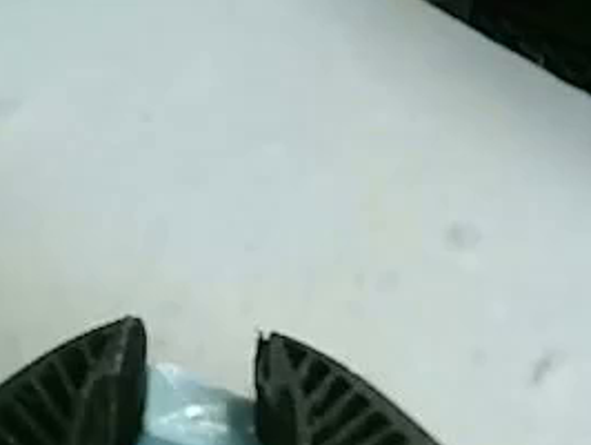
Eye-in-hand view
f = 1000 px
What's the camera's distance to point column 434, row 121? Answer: Approx. 488 mm.
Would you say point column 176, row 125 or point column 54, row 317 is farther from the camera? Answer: Point column 176, row 125.
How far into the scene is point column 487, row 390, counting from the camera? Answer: Approx. 407 mm.
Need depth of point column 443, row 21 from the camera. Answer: Approx. 528 mm.
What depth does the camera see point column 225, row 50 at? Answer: Approx. 498 mm.
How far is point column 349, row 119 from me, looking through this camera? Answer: Approx. 482 mm.
